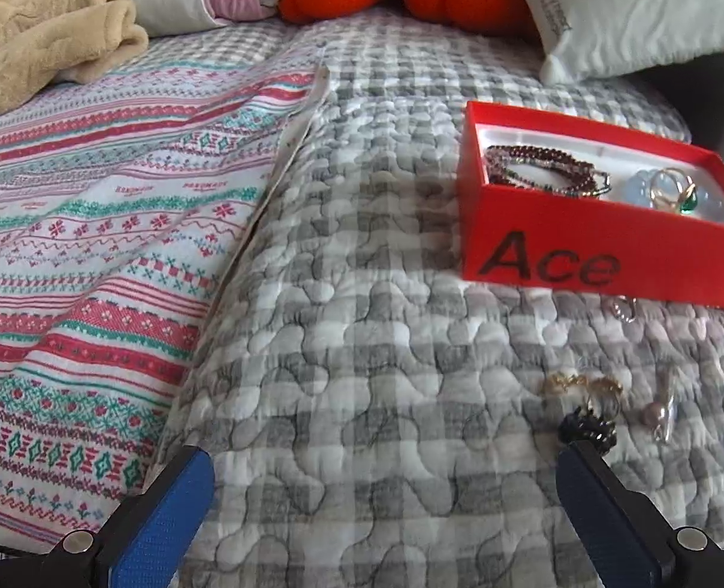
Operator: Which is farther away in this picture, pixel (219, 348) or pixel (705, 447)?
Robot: Pixel (219, 348).
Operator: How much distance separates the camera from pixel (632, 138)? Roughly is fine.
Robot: 227 millimetres.
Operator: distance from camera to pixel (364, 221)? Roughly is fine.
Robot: 246 millimetres.
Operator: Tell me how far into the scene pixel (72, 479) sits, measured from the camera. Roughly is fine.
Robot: 189 millimetres.
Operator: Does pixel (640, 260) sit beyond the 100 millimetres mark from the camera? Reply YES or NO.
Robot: YES.
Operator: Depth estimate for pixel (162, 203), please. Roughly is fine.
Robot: 333 millimetres.
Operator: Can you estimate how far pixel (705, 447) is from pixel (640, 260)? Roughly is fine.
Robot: 97 millimetres.
